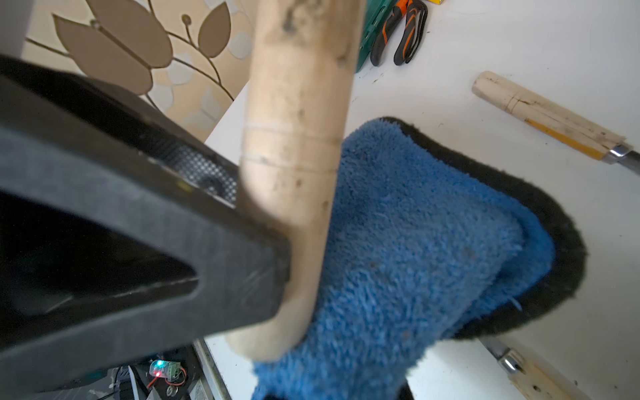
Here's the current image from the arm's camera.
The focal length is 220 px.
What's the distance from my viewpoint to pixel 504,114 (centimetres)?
approx. 24.1 cm
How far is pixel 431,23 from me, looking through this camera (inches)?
approx. 13.2 in
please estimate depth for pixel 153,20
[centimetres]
approx. 42.4 cm
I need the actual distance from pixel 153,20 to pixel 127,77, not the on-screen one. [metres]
approx. 0.112 m
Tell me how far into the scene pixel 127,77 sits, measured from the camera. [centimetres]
approx. 43.3 cm
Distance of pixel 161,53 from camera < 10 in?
no
